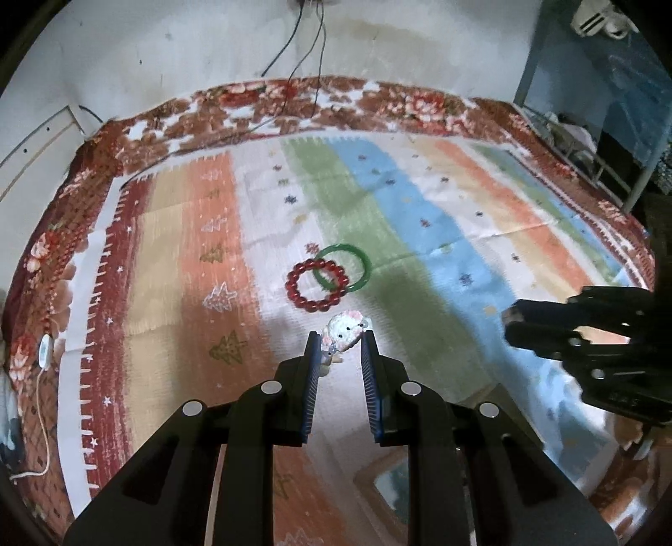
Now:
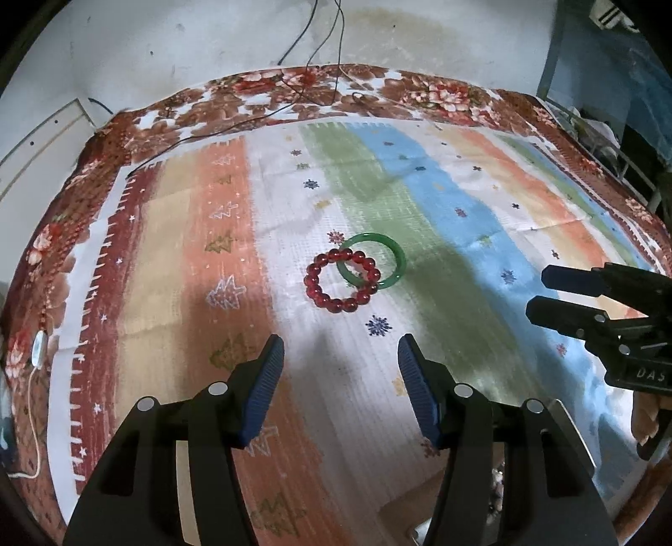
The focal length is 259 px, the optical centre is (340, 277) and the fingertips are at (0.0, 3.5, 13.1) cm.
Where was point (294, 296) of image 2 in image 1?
[277, 299]
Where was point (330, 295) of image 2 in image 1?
[307, 298]
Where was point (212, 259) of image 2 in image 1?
[207, 268]
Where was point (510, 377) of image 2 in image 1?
[466, 367]
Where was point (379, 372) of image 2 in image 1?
[348, 361]
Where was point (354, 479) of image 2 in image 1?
[331, 449]
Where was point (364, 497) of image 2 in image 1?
[341, 465]
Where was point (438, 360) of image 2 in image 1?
[395, 355]
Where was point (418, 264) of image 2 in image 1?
[382, 271]
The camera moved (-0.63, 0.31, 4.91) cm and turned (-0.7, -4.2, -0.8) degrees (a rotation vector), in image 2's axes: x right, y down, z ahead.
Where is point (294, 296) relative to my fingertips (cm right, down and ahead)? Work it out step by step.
Same point in image 1: (277, 299)
Lens distortion: small
With the camera's turn undone = (277, 299) rotated by (0.7, 4.2, 0.8) degrees = (297, 295)
Parallax in x = 297 - 294 = 3 px, too small to triangulate
Depth ≈ 24.4 cm
Right of the camera = (x - centre x) · depth / focal length = (294 - 340) · 24.4 / 259 = -4.3 cm
Down from the camera = (y - centre y) · depth / focal length = (296 - 277) · 24.4 / 259 = 1.8 cm
From the fingertips = (right, down, depth) - fingertips = (-4.3, 1.8, 24.4) - (0.0, 3.5, 13.1) = (-4.3, -1.7, 11.3) cm
Between the fingers? no
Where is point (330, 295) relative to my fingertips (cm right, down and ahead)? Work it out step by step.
Same point in image 1: (307, 298)
Lens distortion: small
With the camera's turn undone = (307, 298) rotated by (0.7, 4.2, 0.8) degrees = (326, 294)
Parallax in x = 326 - 330 = -4 px, too small to triangulate
Depth ≈ 24.8 cm
Right of the camera = (x - centre x) · depth / focal length = (330 - 340) · 24.8 / 259 = -1.0 cm
Down from the camera = (y - centre y) · depth / focal length = (295 - 277) · 24.8 / 259 = 1.7 cm
From the fingertips = (right, down, depth) - fingertips = (-1.0, 1.7, 24.8) - (0.0, 3.5, 13.1) = (-1.0, -1.8, 11.7) cm
Between the fingers? no
